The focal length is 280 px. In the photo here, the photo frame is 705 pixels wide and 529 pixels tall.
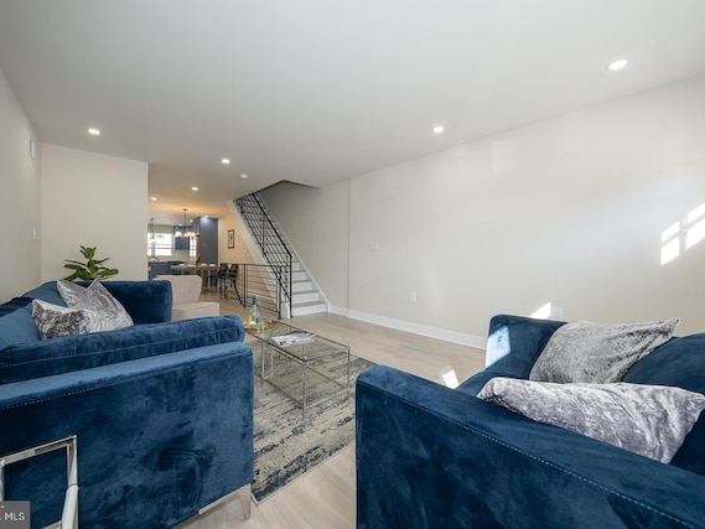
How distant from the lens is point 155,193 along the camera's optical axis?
6.05 meters

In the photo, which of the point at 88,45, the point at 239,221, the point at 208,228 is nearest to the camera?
the point at 88,45

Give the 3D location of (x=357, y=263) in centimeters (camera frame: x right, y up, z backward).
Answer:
(6, 2, -487)

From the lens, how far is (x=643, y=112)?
8.07 ft

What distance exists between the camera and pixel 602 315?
2.66m

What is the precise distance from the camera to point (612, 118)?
102 inches

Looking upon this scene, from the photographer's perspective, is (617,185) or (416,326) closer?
(617,185)

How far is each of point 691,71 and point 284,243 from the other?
20.1ft

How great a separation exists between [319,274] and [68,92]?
165 inches

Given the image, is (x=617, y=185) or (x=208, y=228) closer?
(x=617, y=185)

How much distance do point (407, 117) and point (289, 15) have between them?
1475mm

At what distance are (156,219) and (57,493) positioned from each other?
12.7 meters

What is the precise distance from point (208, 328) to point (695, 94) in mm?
3755

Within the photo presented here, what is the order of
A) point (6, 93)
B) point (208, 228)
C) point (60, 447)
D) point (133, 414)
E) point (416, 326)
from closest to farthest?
1. point (60, 447)
2. point (133, 414)
3. point (6, 93)
4. point (416, 326)
5. point (208, 228)

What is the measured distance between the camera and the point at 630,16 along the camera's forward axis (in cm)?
169

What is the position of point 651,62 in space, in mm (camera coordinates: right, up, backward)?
(2089, 1423, -2081)

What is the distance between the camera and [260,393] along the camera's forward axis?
2196 mm

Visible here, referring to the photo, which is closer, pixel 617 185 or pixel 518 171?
pixel 617 185

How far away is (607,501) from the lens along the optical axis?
487mm

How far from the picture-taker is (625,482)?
491 millimetres

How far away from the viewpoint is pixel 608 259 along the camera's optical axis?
2.62m

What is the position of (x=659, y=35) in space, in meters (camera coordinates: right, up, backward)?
(1.90, 1.42, -1.84)

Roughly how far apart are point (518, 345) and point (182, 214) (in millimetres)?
11088
